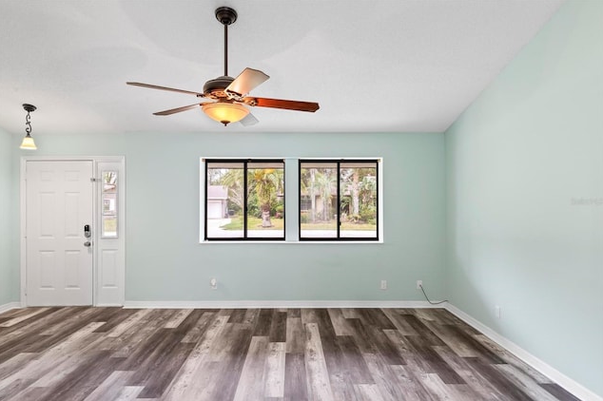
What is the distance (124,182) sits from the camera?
4.24 metres

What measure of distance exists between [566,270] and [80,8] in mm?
4250

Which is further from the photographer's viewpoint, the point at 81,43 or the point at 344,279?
the point at 344,279

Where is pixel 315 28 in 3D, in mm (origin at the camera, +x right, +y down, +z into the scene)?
(115, -1419, 2453)

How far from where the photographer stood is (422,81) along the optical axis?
3.14m

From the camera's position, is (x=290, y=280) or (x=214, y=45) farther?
(x=290, y=280)

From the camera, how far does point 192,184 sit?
424 cm

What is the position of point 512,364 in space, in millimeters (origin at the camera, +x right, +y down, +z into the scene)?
(1862, 1450, 2616)

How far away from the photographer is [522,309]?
276 centimetres

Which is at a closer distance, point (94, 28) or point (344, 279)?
point (94, 28)

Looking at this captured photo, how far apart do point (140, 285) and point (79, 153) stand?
2091 mm

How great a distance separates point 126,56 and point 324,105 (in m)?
2.06

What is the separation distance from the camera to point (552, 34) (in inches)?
95.1

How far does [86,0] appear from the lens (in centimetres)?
219

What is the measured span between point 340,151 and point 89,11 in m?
3.07

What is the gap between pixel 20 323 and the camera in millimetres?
3608

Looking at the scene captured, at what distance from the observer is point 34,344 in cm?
303

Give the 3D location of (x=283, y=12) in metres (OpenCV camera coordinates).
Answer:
(-0.14, -1.45, 2.29)

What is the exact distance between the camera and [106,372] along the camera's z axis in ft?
8.20

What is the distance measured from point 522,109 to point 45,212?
6021mm

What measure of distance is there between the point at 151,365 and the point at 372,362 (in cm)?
196
